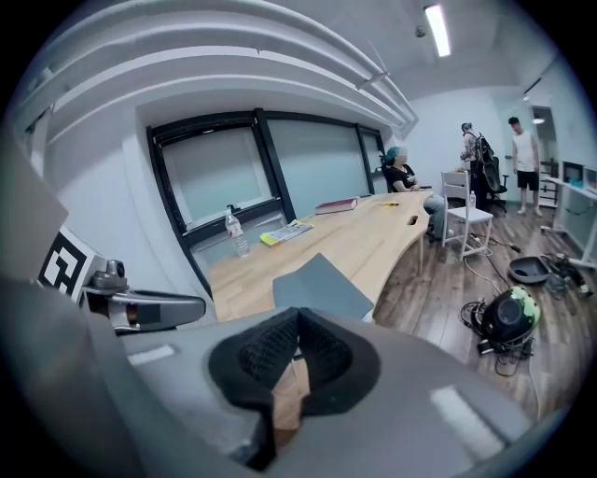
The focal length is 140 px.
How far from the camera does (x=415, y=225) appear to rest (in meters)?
0.440

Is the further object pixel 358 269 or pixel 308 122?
pixel 308 122

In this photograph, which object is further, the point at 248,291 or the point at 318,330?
the point at 248,291

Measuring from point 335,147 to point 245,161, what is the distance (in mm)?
1266

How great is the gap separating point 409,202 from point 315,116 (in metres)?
1.547

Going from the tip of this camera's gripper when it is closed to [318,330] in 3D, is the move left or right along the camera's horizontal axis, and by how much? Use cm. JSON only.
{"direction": "right", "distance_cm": 1.9}

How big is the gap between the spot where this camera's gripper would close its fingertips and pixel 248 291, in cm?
31.1

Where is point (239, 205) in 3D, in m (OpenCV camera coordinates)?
(-0.510, -0.288, 1.115)

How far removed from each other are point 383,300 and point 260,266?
105.2 cm

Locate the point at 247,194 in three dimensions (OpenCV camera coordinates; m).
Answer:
(-0.452, -0.393, 1.147)

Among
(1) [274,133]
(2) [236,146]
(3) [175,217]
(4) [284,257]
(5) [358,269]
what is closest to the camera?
(5) [358,269]

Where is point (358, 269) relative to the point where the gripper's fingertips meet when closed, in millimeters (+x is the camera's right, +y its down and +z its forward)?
(152, 20, 223)

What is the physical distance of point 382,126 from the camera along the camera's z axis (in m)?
2.081

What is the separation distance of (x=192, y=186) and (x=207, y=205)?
7.55 inches

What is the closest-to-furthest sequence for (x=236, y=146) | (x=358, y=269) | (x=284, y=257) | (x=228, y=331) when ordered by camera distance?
(x=228, y=331), (x=358, y=269), (x=284, y=257), (x=236, y=146)

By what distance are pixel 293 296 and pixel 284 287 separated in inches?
1.80

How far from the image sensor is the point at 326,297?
0.248 metres

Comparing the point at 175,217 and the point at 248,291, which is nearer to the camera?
the point at 248,291

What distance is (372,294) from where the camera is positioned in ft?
0.807

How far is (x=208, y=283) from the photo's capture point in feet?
3.267

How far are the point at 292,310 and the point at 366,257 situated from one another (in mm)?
321

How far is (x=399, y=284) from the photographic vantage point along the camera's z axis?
3.553 feet

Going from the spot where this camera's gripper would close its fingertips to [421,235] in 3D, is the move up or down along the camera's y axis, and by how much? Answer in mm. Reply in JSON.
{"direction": "up", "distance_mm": 68}

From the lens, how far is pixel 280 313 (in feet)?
0.330

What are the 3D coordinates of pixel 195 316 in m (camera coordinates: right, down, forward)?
(-0.100, 0.073, 0.106)

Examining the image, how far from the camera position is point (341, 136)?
1.749 m

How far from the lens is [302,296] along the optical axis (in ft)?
0.907
